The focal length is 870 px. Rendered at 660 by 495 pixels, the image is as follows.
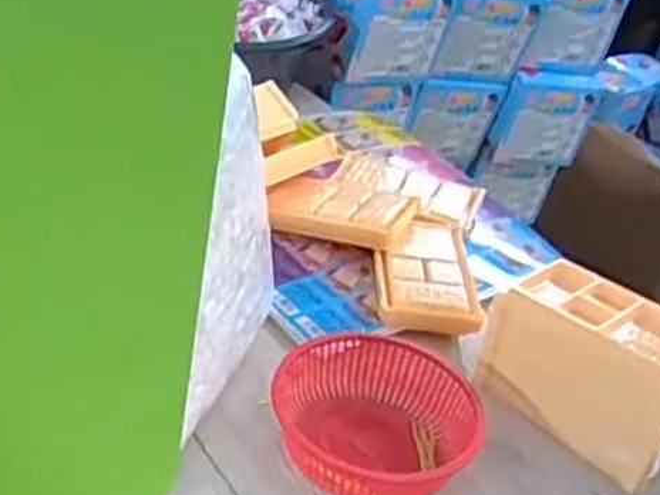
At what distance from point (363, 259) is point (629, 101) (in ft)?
5.858

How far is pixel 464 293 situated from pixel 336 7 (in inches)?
19.63

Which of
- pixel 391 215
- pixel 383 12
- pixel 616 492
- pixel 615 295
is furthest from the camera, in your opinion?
pixel 383 12

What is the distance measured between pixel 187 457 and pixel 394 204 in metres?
0.328

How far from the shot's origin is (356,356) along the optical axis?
62.9 cm

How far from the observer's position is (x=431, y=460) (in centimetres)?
59.3

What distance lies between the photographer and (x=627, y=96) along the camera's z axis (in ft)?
7.709

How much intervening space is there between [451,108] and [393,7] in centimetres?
25.5

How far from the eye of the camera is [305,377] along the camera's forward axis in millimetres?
615

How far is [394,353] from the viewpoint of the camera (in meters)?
0.627

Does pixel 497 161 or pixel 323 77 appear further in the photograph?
pixel 497 161

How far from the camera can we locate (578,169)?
2665 mm

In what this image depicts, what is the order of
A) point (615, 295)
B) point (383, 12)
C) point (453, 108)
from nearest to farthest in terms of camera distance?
point (615, 295) < point (383, 12) < point (453, 108)

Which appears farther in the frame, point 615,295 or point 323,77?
point 323,77

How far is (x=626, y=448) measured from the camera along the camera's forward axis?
0.596 meters

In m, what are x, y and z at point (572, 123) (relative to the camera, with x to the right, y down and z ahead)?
(0.381, -0.196, 1.405)

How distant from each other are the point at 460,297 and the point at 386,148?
318 mm

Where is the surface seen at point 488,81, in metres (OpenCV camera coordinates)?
(0.234, -0.245, 1.314)

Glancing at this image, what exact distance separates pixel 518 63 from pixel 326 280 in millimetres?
718

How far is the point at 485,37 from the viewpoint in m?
1.234

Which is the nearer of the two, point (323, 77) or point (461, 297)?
point (461, 297)

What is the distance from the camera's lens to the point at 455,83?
50.20 inches

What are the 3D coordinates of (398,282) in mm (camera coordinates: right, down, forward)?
(57, 29, 726)
